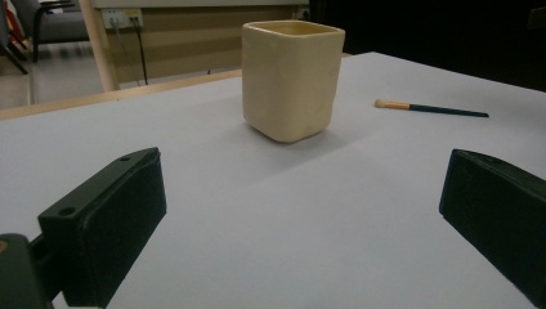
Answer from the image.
- Depth to the cup @ x=292, y=48, please. (Unit: inches)
- Looks like 9.5 inches.
- From this photo, how wide is the cup @ x=292, y=48? (Unit: inches)
- Close to 3.9 inches.
- Estimate the true distance between the pen @ x=389, y=104 and the cup @ x=292, y=48. (Unit: inches)
- roughly 8.7 inches
